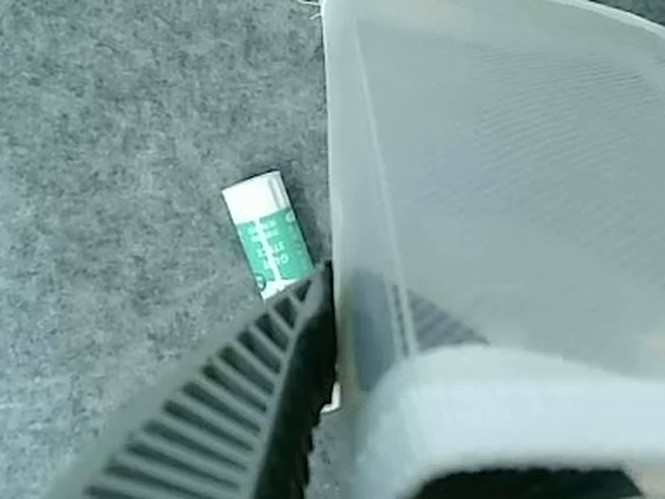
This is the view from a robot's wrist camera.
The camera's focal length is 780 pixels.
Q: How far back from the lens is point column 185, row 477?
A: Somewhere near 3.5 inches.
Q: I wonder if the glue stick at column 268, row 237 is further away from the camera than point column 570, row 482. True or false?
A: True.
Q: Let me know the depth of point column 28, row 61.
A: 10.1 inches.
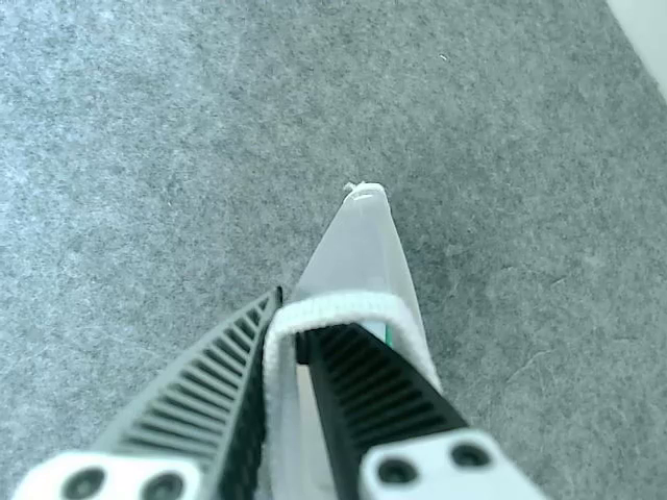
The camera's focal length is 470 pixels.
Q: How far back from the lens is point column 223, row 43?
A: Somewhere near 10.4 inches.
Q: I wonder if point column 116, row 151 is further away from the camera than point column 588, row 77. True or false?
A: False.
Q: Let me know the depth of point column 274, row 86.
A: 10.7 inches.
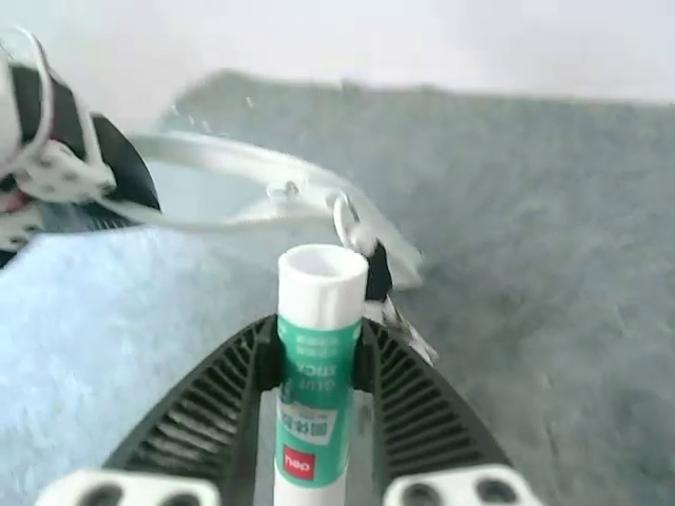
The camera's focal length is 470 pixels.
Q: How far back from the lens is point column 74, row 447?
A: Somewhere near 14.3 inches.
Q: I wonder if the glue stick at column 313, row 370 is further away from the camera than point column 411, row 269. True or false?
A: False.
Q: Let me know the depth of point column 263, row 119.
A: 23.3 inches.
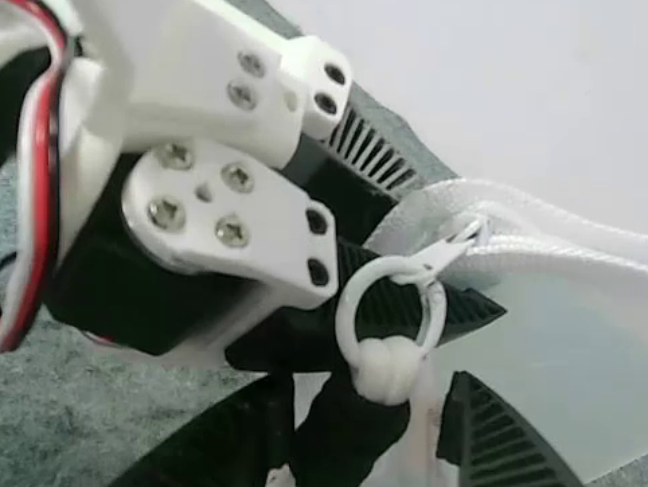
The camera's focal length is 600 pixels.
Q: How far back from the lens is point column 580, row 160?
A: Somewhere near 19.7 inches.
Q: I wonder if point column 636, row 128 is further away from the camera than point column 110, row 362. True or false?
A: True.
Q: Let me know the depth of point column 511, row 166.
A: 21.3 inches.
